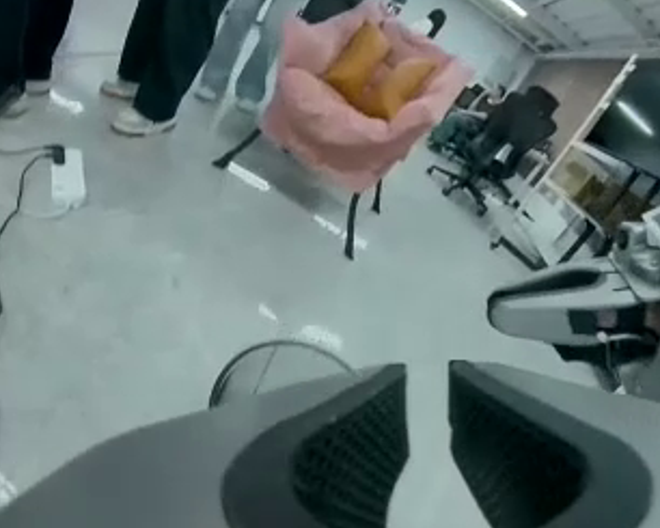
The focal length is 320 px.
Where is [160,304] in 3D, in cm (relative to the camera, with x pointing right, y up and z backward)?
(-38.5, -9.8, -75.1)

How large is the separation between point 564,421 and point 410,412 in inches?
33.21

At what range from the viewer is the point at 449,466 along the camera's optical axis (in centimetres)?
72.3

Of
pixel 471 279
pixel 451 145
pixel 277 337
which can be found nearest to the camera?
pixel 277 337

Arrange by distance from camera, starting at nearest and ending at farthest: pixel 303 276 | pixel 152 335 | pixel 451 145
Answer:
pixel 152 335 < pixel 303 276 < pixel 451 145

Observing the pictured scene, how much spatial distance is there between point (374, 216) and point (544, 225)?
256.5 cm

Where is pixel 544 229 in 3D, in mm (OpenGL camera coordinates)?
(2285, 322, -2974)

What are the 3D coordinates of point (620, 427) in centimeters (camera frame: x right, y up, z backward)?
(6.5, -4.4, -5.5)

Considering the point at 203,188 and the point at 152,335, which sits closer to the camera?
the point at 152,335

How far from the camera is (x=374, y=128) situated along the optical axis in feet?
3.205

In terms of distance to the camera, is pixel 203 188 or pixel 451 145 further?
pixel 451 145

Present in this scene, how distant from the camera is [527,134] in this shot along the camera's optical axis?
2.050 meters

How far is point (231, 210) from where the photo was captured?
3.670ft

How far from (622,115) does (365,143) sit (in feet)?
6.143

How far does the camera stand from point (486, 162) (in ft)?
7.485

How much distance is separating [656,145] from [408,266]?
1528 millimetres

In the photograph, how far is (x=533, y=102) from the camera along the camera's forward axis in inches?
74.61

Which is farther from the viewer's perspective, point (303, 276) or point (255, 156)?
point (255, 156)

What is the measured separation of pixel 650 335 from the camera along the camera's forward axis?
0.473 feet

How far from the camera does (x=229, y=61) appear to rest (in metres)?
1.639

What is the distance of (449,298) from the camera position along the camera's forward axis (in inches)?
52.35

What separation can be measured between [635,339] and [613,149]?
6.856 ft

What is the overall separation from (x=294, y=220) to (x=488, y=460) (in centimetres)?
119.0
